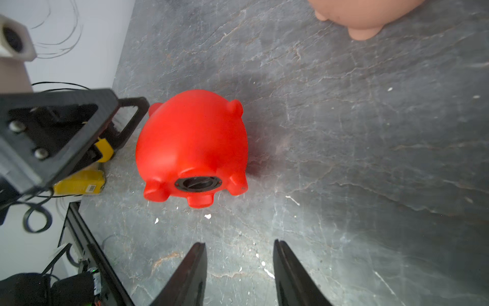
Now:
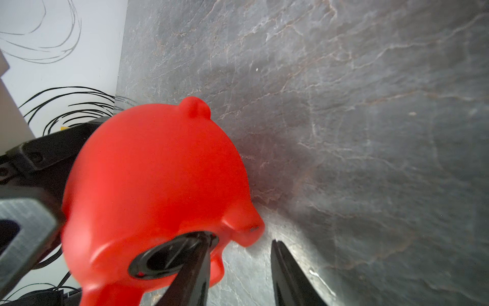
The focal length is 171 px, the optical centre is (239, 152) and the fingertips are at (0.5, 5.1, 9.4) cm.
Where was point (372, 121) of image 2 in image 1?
[317, 112]
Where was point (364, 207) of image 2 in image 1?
[312, 154]
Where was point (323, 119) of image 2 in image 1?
[293, 111]
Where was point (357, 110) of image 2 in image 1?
[310, 106]
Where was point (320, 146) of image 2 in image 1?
[291, 126]
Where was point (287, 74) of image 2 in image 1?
[273, 87]
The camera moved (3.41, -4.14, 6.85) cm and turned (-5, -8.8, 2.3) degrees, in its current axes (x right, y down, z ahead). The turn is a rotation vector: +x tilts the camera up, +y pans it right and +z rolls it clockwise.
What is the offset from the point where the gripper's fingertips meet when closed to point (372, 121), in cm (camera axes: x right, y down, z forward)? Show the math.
Same point in image 1: (317, 112)
Lens distortion: small
Corrected for the turn = (317, 112) rotated by (5, 8.8, -2.3) degrees = (352, 87)
Shift in y = 87 − 121 = -34 px
Pixels from centre = 87 − 152 = -65 px
Depth = (focal length × move down − pixels from centre × move ahead) ÷ shift = (171 × (-4.14) − (-65) × 6.85) ÷ (-34) = (-707.94 − (-445.25)) ÷ (-34) = -262.69 ÷ (-34) = 7.7 cm
Right of the camera = (x − centre x) × depth ÷ focal length = (372 − 239) × 7.7 ÷ 171 = 6.0 cm
Down from the camera = (y − centre y) × depth ÷ focal length = (121 − 152) × 7.7 ÷ 171 = -1.4 cm
Offset = (right, down, depth) − fingertips = (6.0, -1.4, 7.7) − (0.5, 5.1, 9.4) = (5.5, -6.5, -1.7) cm
If I closed now, would that point be between the fingertips? no
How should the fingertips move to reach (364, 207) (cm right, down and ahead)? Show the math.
Same point in image 1: (312, 154)
Lens distortion: small
Corrected for the turn = (312, 154) rotated by (5, 8.8, -2.3) degrees = (346, 135)
Shift in y = 135 − 207 = -72 px
Pixels from centre = 135 − 152 = -17 px
Depth = (focal length × move down − pixels from centre × move ahead) ÷ shift = (171 × (-4.14) − (-17) × 6.85) ÷ (-72) = (-707.94 − (-116.45)) ÷ (-72) = -591.49 ÷ (-72) = 8.2 cm
Right of the camera = (x − centre x) × depth ÷ focal length = (364 − 239) × 8.2 ÷ 171 = 6.0 cm
Down from the camera = (y − centre y) × depth ÷ focal length = (207 − 152) × 8.2 ÷ 171 = 2.6 cm
Offset = (right, down, depth) − fingertips = (6.0, 2.6, 8.2) − (0.5, 5.1, 9.4) = (5.5, -2.5, -1.2) cm
If I closed now, would that point be between the fingertips? no
